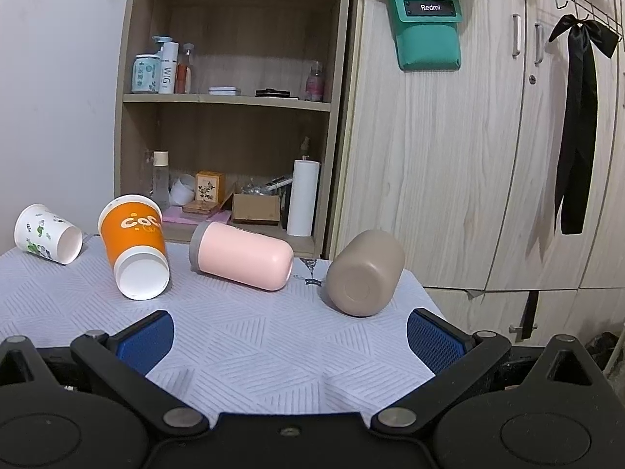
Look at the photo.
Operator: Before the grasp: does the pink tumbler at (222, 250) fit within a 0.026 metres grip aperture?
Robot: no
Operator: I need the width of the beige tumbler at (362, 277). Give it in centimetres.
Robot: Roughly 7.1 centimetres.
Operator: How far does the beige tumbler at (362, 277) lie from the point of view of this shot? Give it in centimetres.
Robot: 36.0 centimetres or so.
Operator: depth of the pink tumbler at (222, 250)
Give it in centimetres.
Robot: Estimated at 40.1 centimetres.
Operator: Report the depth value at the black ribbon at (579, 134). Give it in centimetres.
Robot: It's about 54.7 centimetres away.
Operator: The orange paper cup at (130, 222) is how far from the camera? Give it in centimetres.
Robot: Close to 38.5 centimetres.
